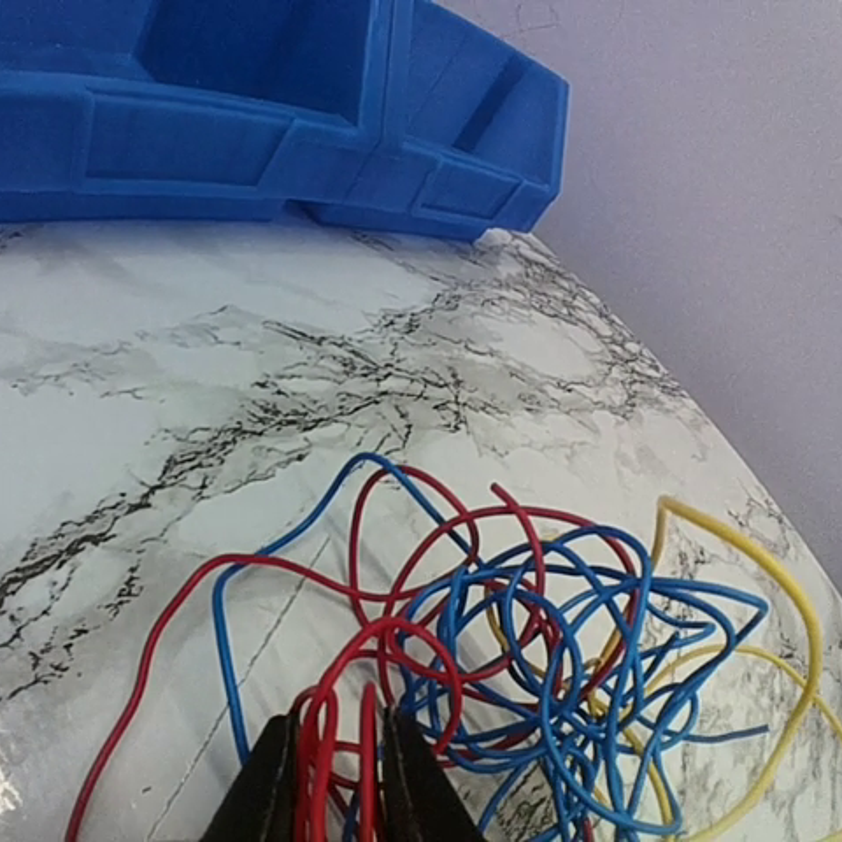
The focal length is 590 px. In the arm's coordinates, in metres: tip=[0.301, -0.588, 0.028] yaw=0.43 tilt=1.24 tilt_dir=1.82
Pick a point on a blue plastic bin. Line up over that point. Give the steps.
Blue plastic bin: at (202, 109)
Spot straight below the gripper: (341, 740)
Offset right in the picture ~ -0.061 m
Offset up in the picture ~ 0.157 m
Picture right, in the arm's axes = (cos(yaw), sin(yaw)) = (cos(0.43), sin(0.43)) = (0.909, 0.417)
Picture up, in the arm's axes = (-sin(yaw), cos(yaw)) = (-0.417, 0.909)
Move = offset right * picture right + offset up * picture up = -0.061 * (0.909, 0.417) + 0.157 * (-0.417, 0.909) = (-0.121, 0.117) m
New position = tip + move = (0.301, -0.588) + (-0.121, 0.117) = (0.180, -0.471) m
Distance to move = sqrt((-0.121)**2 + 0.117**2) = 0.168 m
Lined up before moving (within 0.02 m)? 0.168 >= 0.02, so no
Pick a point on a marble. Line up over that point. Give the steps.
Marble: at (27, 420)
Spot straight below the gripper: (341, 740)
Offset right in the picture ~ -0.072 m
Offset up in the picture ~ 0.065 m
Picture right, in the arm's axes = (cos(yaw), sin(yaw)) = (cos(0.43), sin(0.43)) = (0.909, 0.417)
Picture up, in the arm's axes = (-sin(yaw), cos(yaw)) = (-0.417, 0.909)
Move = offset right * picture right + offset up * picture up = -0.072 * (0.909, 0.417) + 0.065 * (-0.417, 0.909) = (-0.093, 0.029) m
New position = tip + move = (0.301, -0.588) + (-0.093, 0.029) = (0.208, -0.559) m
Distance to move = sqrt((-0.093)**2 + 0.029**2) = 0.097 m
Lined up before moving (within 0.02 m)? 0.097 >= 0.02, so no
